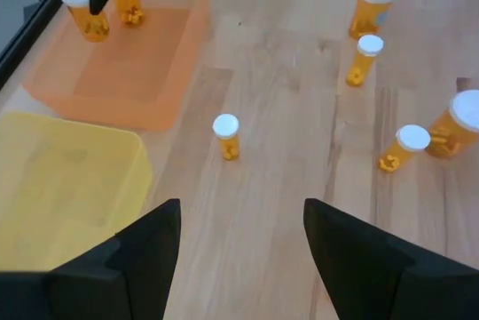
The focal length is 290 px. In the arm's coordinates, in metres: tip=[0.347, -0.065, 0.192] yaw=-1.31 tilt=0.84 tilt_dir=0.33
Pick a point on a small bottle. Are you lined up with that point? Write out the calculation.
Small bottle: at (412, 141)
Going straight down, the gripper lands at: (243, 275)
Error right in the picture: about 0.160 m
Error up in the picture: about 0.106 m
Picture right, in the arm's axes = (cos(yaw), sin(yaw)) = (cos(-1.31), sin(-1.31)) = (0.258, -0.966)
Picture up, in the arm's axes = (-sin(yaw), cos(yaw)) = (0.966, 0.258)
Move = error right * picture right + error up * picture up = 0.160 * (0.258, -0.966) + 0.106 * (0.966, 0.258) = (0.144, -0.127) m
New position = tip + move = (0.347, -0.065) + (0.144, -0.127) = (0.491, -0.192) m
Distance to move = sqrt(0.144^2 + (-0.127)^2) = 0.192 m
Lined up (within 0.02 m)? 0.192 >= 0.02, so no
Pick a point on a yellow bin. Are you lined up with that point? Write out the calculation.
Yellow bin: at (47, 192)
Going straight down, the gripper lands at: (243, 275)
Error right in the picture: about -0.237 m
Error up in the picture: about 0.096 m
Picture right, in the arm's axes = (cos(yaw), sin(yaw)) = (cos(-1.31), sin(-1.31)) = (0.258, -0.966)
Picture up, in the arm's axes = (-sin(yaw), cos(yaw)) = (0.966, 0.258)
Move = error right * picture right + error up * picture up = -0.237 * (0.258, -0.966) + 0.096 * (0.966, 0.258) = (0.032, 0.254) m
New position = tip + move = (0.347, -0.065) + (0.032, 0.254) = (0.379, 0.189) m
Distance to move = sqrt(0.032^2 + 0.254^2) = 0.256 m
Lined up (within 0.02 m)? 0.256 >= 0.02, so no
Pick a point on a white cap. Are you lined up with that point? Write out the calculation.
White cap: at (226, 123)
Going straight down, the gripper lands at: (243, 275)
Error right in the picture: about -0.013 m
Error up in the picture: about 0.139 m
Picture right, in the arm's axes = (cos(yaw), sin(yaw)) = (cos(-1.31), sin(-1.31)) = (0.258, -0.966)
Picture up, in the arm's axes = (-sin(yaw), cos(yaw)) = (0.966, 0.258)
Move = error right * picture right + error up * picture up = -0.013 * (0.258, -0.966) + 0.139 * (0.966, 0.258) = (0.131, 0.048) m
New position = tip + move = (0.347, -0.065) + (0.131, 0.048) = (0.478, -0.017) m
Distance to move = sqrt(0.131^2 + 0.048^2) = 0.140 m
Lined up (within 0.02 m)? 0.140 >= 0.02, so no
